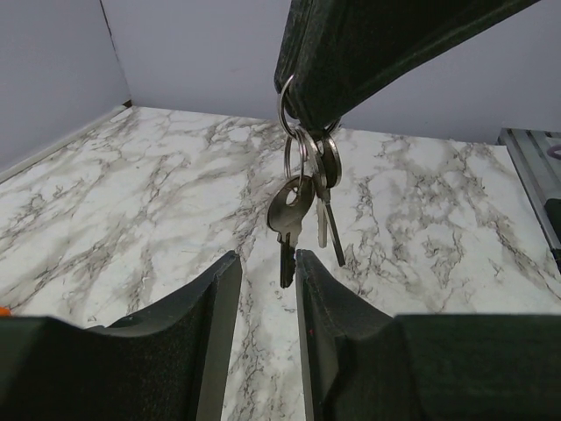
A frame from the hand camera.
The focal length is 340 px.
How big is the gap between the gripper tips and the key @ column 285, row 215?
47 millimeters
